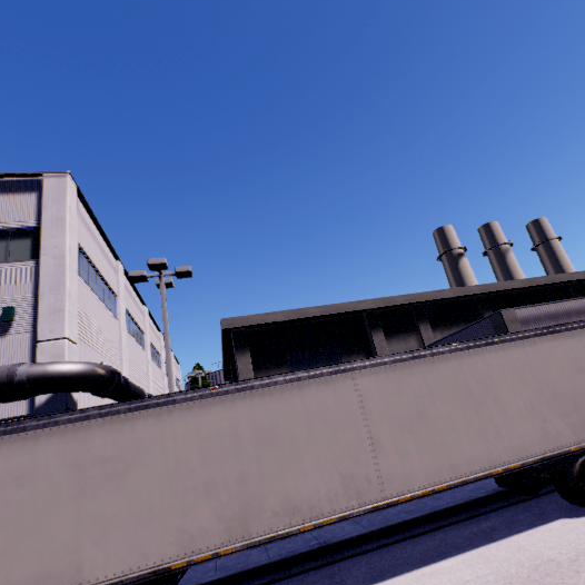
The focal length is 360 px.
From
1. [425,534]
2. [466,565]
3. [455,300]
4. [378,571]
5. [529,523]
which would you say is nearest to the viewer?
[466,565]

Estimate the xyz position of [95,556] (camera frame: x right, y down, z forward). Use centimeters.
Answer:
(-313, 422, 560)

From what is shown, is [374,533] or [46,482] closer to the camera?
[46,482]

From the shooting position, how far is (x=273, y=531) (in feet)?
20.1

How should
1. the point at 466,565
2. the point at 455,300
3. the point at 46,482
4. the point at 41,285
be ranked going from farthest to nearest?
the point at 455,300, the point at 41,285, the point at 466,565, the point at 46,482

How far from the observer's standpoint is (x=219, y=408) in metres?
6.78

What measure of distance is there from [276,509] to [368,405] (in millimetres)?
2640

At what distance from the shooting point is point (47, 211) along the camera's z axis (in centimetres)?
1491

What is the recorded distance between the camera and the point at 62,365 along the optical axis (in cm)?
1179

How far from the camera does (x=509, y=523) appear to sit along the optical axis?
775 cm

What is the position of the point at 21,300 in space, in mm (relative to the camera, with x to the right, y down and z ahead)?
(-10108, 359, 13560)

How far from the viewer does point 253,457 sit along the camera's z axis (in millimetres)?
6537

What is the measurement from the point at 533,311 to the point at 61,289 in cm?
2333

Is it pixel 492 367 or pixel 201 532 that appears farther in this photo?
pixel 492 367

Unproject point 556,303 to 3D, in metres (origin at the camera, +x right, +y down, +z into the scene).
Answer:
(15.47, 0.68, 20.42)

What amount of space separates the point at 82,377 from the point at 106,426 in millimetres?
6751

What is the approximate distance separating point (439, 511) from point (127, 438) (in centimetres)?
780

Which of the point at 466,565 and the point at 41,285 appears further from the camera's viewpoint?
the point at 41,285

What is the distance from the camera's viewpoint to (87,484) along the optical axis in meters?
5.97

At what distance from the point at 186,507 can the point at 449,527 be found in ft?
20.9

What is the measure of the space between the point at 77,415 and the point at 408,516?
8079mm

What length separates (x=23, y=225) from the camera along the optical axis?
580 inches

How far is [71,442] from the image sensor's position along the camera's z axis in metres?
6.17
